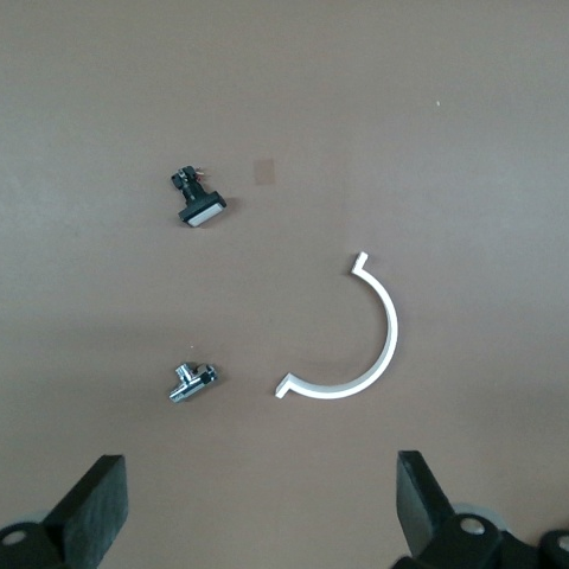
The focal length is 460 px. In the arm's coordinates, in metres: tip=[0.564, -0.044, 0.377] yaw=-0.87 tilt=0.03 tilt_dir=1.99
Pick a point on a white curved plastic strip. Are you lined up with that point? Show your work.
White curved plastic strip: pixel (291, 384)
Spot straight below the gripper: (292, 316)
Offset right in the picture ~ -0.003 m
Offset up in the picture ~ -0.078 m
Picture right, in the arm's axes = (cos(yaw), sin(yaw)) = (cos(-0.87), sin(-0.87)) = (0.645, -0.764)
Picture up, in the arm's axes = (-sin(yaw), cos(yaw)) = (0.764, 0.645)
Move = offset right * picture right + offset up * picture up = -0.003 * (0.645, -0.764) + (-0.078) * (0.764, 0.645) = (-0.062, -0.048) m
New position = tip + move = (0.564, -0.044) + (-0.062, -0.048) = (0.502, -0.092) m
Length of the move = sqrt((-0.062)**2 + (-0.048)**2) = 0.078 m
Lined up (within 0.02 m)? 0.078 >= 0.02, so no
